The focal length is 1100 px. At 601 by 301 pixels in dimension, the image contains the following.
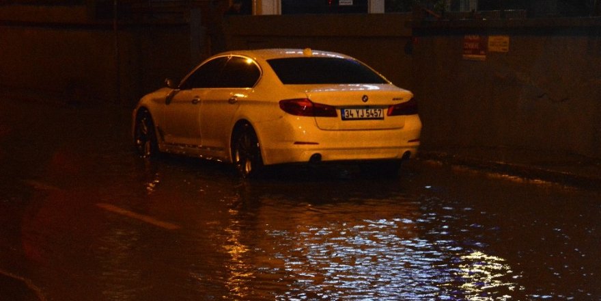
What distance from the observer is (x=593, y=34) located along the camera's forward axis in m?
13.5

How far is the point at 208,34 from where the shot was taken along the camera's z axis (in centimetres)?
2252

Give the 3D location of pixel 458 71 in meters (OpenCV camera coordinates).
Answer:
(2.23, -1.12, 15.61)

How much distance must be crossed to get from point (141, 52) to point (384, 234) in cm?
1596

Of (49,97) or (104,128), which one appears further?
(49,97)

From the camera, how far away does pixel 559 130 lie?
1408 cm

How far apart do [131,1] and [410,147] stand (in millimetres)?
15123

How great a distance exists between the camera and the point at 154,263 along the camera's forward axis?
7.80m

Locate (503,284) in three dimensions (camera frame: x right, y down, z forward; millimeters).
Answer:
(1312, 862, 7129)

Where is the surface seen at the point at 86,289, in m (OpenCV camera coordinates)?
(-1.37, 0.89, 7.04)

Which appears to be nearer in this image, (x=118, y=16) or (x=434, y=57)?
(x=434, y=57)

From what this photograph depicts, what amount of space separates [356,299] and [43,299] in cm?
191

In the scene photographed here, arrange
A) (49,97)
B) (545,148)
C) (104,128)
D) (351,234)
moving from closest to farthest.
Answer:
(351,234)
(545,148)
(104,128)
(49,97)

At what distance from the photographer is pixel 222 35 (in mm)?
22109

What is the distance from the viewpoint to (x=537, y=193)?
445 inches

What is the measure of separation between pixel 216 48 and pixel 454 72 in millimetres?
7813

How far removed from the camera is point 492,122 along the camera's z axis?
15.1 m

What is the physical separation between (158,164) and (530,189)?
4.75 metres

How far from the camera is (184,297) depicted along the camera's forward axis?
22.3 feet

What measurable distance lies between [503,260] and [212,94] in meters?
5.62

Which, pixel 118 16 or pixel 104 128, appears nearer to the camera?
pixel 104 128

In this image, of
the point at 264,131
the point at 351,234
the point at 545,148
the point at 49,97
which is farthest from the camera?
the point at 49,97

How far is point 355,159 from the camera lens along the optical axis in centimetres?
1155
